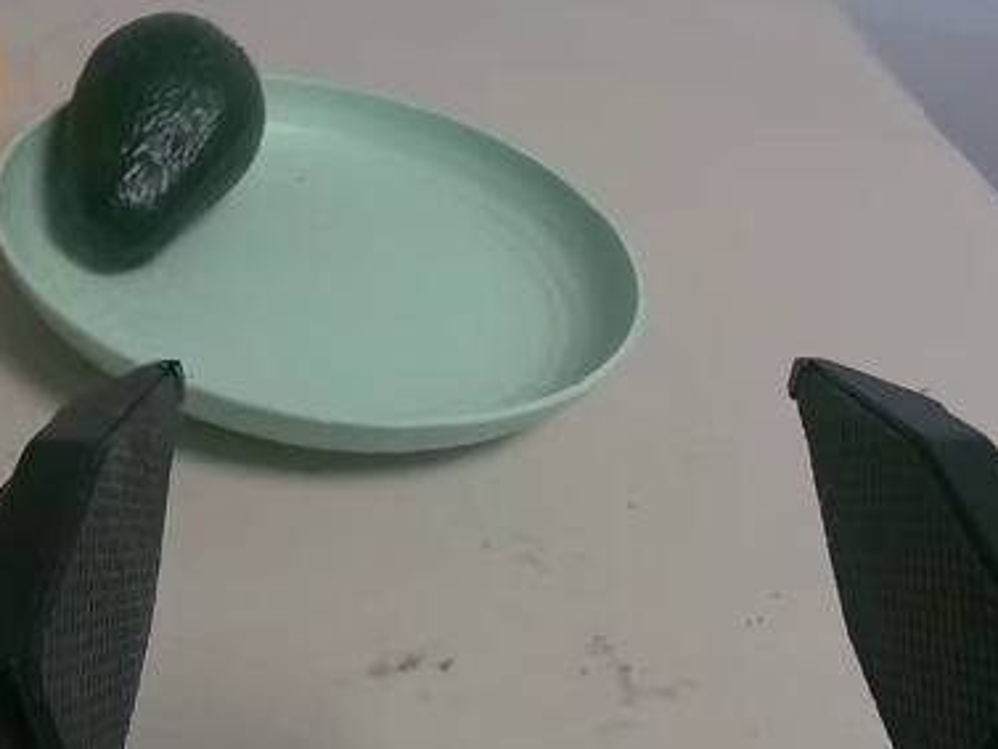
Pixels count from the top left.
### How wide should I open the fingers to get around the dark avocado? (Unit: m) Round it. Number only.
0.05

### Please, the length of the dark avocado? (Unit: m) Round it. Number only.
0.08

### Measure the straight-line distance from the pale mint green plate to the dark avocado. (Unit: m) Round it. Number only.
0.08

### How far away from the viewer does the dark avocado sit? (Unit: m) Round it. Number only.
0.28

